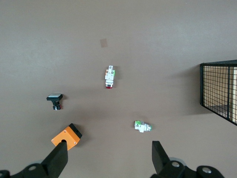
### Compute the distance along the gripper's forward axis from the finger tips to the orange box at pixel (66, 136). Tell me briefly.
356 millimetres ahead.

### Left or right: which way must the jaws travel to line up with the orange box at pixel (66, 136)? Answer in a sentence.
The answer is left.

